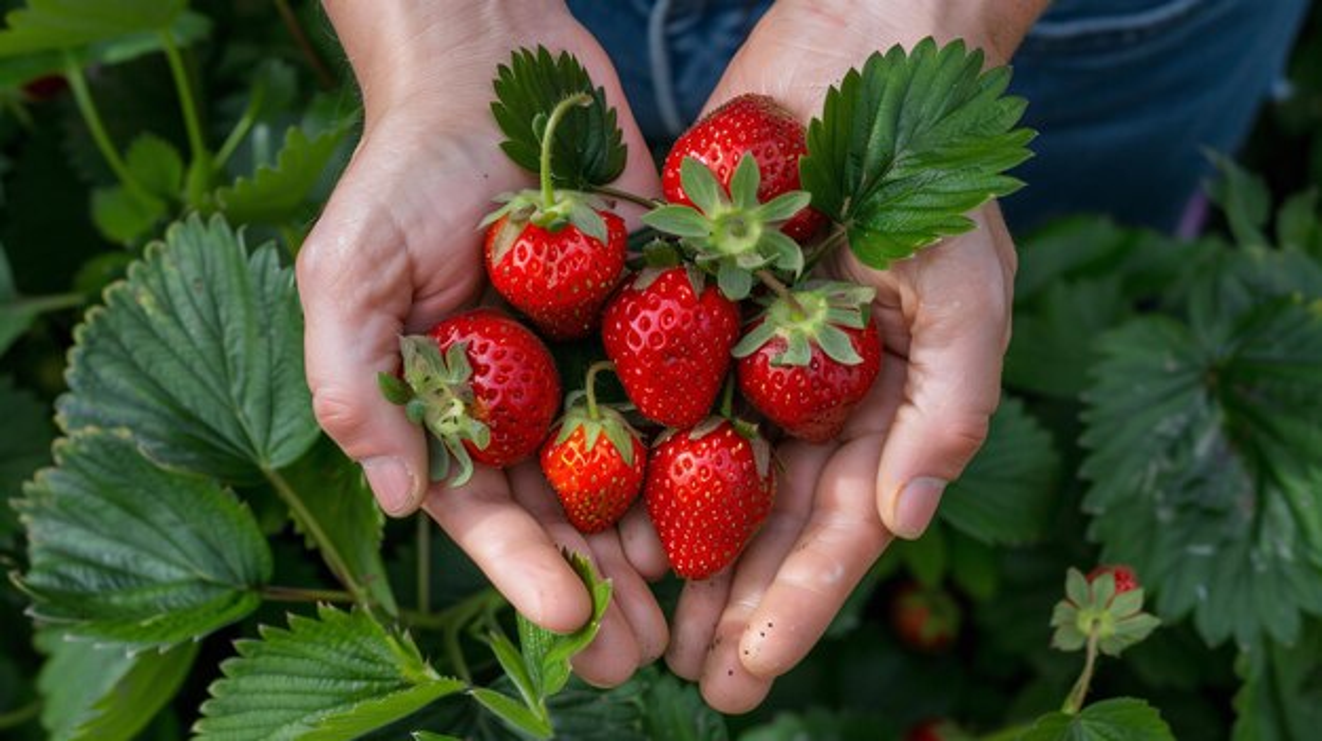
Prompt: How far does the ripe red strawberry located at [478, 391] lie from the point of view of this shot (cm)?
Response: 51.7 centimeters.

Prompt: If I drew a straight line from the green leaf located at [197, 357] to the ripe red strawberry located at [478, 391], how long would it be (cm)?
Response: 11.5 centimeters.

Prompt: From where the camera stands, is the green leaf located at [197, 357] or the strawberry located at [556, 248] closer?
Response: The strawberry.

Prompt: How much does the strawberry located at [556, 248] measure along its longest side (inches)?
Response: 2.2 inches.

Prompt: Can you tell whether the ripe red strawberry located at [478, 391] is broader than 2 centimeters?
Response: Yep.

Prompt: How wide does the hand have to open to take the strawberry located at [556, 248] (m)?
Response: 0.035 meters.

